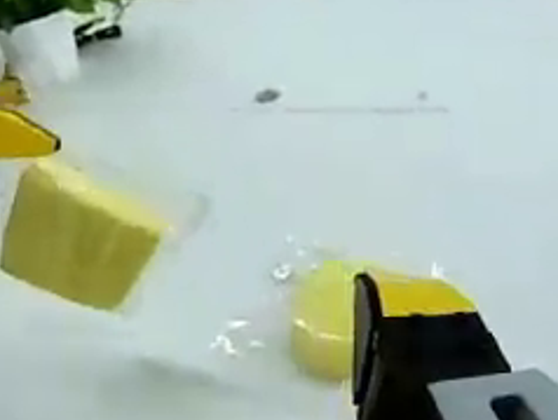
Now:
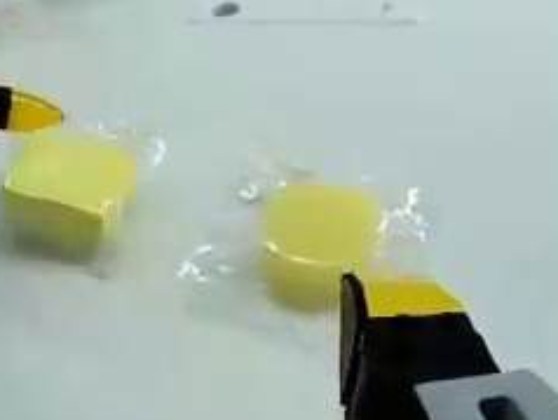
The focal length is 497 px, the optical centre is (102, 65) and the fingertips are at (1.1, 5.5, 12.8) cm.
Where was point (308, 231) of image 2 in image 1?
[337, 307]
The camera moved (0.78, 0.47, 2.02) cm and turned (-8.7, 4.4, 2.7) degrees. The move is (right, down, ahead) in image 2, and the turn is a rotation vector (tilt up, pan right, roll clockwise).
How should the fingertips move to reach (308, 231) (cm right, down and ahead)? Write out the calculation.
Match in image 1: (337, 307)
Lens distortion: too large to triangulate
Depth by eye ≈ 26.7 cm
Right of the camera ≈ 12.3 cm
Down from the camera ≈ 9.9 cm
Offset = (right, down, depth) − fingertips = (12.3, 9.9, 26.7) − (1.1, 5.5, 12.8) = (11.2, 4.4, 13.9) cm
Between the fingers? no
